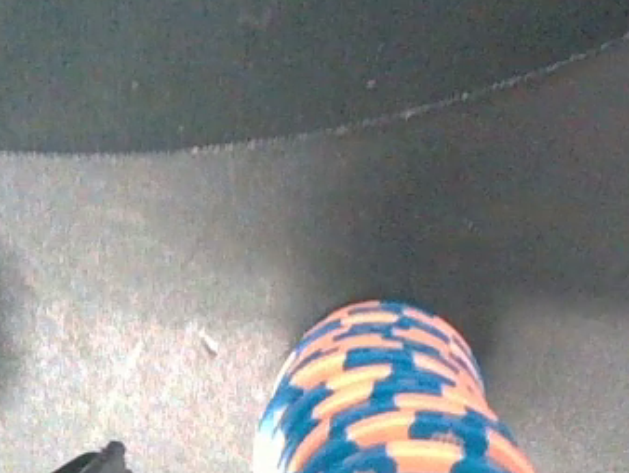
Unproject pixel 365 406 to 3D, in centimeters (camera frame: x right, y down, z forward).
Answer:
(0.8, 2.4, 10.5)

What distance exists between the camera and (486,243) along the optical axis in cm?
13.4

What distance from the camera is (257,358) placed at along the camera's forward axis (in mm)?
145

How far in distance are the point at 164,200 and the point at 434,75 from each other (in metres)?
0.055

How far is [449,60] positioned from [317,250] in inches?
1.67

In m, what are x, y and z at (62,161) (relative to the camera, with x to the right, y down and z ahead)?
(-0.046, -0.014, 0.140)

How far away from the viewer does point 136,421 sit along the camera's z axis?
15.1 cm

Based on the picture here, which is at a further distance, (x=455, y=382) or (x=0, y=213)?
(x=0, y=213)

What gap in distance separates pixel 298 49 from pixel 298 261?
3.9 centimetres

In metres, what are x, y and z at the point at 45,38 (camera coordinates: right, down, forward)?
(-0.047, -0.035, 0.133)

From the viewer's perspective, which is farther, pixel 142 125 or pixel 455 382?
pixel 142 125

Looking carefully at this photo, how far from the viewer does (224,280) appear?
0.465 feet

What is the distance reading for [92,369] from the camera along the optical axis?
149mm

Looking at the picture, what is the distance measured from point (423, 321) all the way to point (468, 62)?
47 millimetres

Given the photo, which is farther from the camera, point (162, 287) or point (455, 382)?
point (162, 287)

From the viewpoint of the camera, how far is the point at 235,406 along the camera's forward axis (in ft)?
0.484

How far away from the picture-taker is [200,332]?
5.70 inches

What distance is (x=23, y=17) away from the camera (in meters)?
0.133

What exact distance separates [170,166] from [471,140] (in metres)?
0.056

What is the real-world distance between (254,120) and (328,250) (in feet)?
0.090

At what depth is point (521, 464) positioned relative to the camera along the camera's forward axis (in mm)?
100
